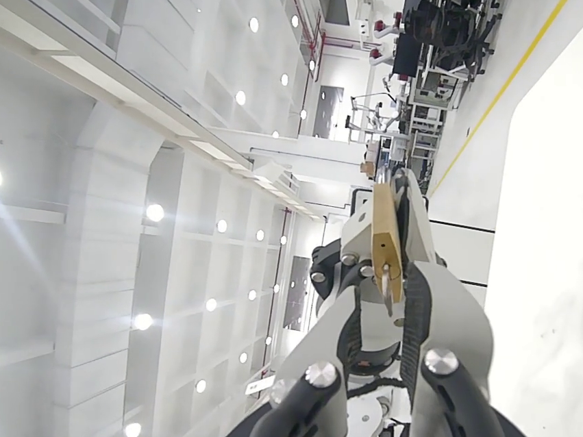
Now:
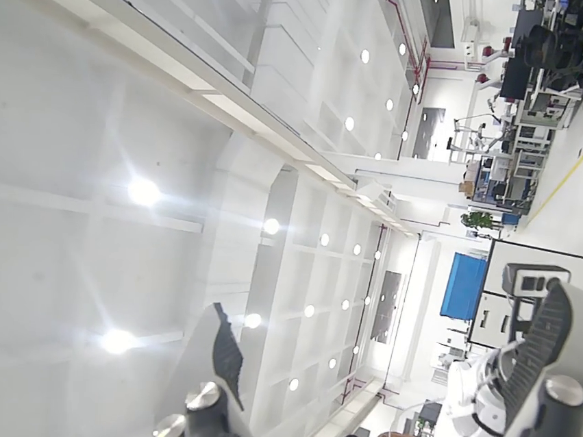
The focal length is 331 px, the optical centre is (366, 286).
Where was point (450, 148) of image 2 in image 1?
[349, 126]
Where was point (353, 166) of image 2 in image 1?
[247, 144]
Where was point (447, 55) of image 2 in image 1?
[343, 32]
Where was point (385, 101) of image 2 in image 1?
[279, 75]
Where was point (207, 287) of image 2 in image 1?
[78, 288]
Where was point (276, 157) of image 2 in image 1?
[154, 133]
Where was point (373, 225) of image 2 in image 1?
[275, 208]
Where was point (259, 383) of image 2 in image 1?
[158, 390]
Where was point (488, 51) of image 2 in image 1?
[380, 25]
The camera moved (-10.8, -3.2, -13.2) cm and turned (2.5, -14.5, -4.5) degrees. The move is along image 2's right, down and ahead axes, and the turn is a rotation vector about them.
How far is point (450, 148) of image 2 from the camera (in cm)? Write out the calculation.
Match in image 1: (349, 126)
Lens distortion: small
Corrected for the turn = (349, 126) rotated by (-2.5, 14.5, 4.5) degrees = (445, 142)
Parallax in y = 142 − 148 = -6 px, too small to triangulate
Estimated depth ≈ 641.2 cm
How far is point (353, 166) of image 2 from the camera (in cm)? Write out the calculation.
Match in image 1: (247, 144)
Lens distortion: small
Corrected for the turn = (247, 144) rotated by (-2.5, 14.5, 4.5) degrees = (347, 162)
Parallax in x = 347 − 353 = -6 px, too small to triangulate
Estimated depth ≈ 573.8 cm
